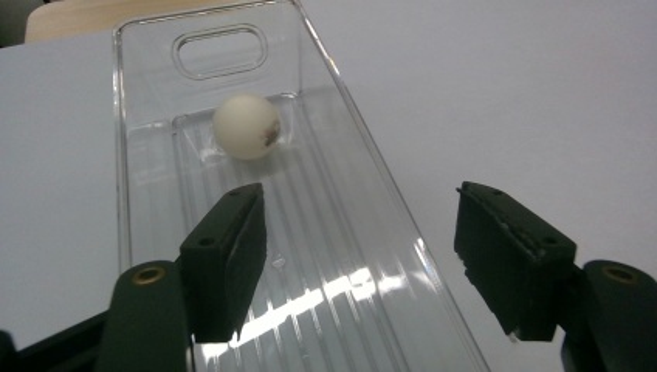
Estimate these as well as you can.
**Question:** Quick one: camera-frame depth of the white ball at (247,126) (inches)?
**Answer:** 7.8 in

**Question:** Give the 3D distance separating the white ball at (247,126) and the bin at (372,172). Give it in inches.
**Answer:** 3.3 in

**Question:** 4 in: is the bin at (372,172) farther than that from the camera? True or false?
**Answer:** true

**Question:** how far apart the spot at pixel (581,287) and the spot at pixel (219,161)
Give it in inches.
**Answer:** 7.9 in

